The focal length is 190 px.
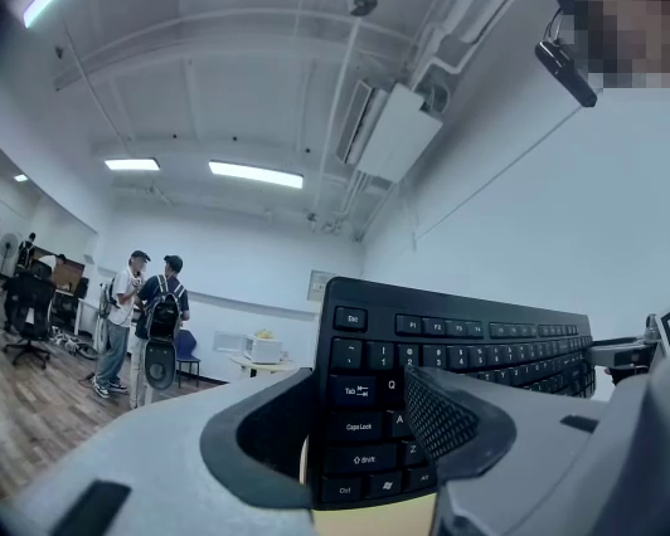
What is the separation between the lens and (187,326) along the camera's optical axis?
8.853ft

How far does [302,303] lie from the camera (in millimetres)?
3118

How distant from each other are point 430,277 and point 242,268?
2.868 meters

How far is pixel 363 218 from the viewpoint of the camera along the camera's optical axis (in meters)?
3.222

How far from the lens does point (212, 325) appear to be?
2.799 meters

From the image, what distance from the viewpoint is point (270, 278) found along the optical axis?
10.289ft

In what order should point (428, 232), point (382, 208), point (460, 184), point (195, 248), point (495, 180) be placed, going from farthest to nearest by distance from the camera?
1. point (195, 248)
2. point (382, 208)
3. point (428, 232)
4. point (460, 184)
5. point (495, 180)

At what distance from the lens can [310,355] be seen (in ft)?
9.689

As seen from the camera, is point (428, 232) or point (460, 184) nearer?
point (460, 184)

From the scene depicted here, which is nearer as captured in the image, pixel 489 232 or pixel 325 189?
pixel 489 232

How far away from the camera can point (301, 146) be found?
2.304 meters

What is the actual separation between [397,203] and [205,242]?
321.7 cm

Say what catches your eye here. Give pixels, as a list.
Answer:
- keyboard [475, 344]

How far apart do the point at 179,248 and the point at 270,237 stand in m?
1.679

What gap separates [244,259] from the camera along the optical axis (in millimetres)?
3143

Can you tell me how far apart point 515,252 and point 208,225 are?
4.117m

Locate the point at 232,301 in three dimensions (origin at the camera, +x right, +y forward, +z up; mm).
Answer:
(-1700, 2960, -538)

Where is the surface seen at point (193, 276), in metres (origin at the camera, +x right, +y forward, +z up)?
(-2.410, 2.889, -0.122)
